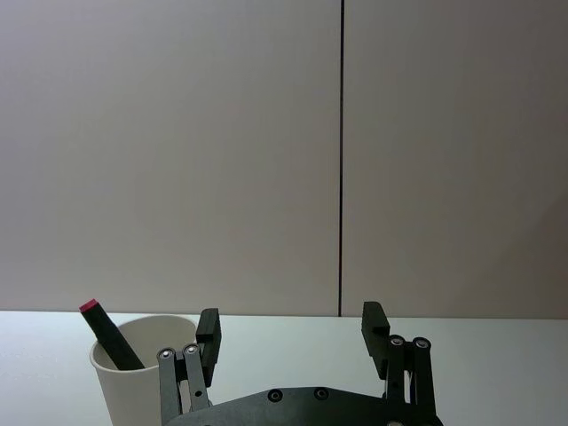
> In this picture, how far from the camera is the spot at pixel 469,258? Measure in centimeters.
49.9
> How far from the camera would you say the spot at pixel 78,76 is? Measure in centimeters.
48.7
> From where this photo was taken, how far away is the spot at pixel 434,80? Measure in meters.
0.444
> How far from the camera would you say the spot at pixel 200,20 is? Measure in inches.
18.0
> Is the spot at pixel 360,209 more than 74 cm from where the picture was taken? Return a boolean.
False
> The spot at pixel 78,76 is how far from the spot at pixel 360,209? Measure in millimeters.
440
